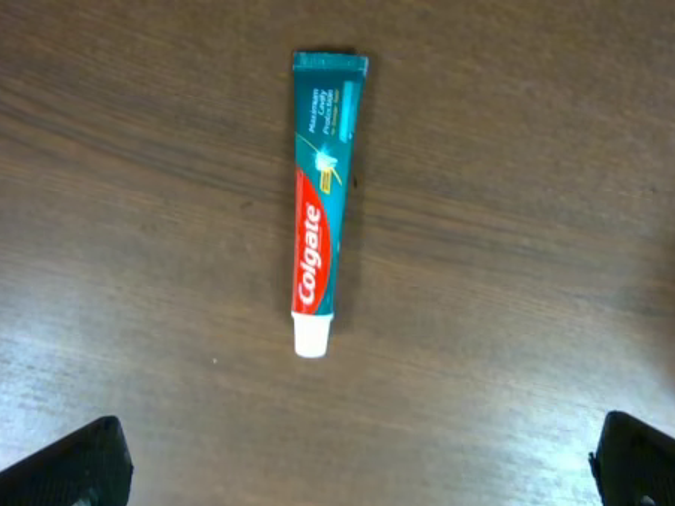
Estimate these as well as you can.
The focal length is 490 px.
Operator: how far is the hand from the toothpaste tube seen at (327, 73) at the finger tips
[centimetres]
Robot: 17.8
